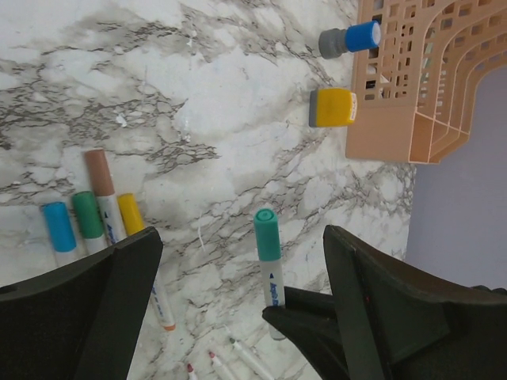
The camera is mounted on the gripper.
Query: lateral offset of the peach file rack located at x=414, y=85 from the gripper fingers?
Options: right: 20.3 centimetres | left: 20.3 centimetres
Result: right: 20.3 centimetres
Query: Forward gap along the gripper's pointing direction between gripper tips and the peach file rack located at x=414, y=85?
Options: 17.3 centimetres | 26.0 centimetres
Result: 26.0 centimetres
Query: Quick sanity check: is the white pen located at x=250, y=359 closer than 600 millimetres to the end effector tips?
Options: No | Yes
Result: Yes
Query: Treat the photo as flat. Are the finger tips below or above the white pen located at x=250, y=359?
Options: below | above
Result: above
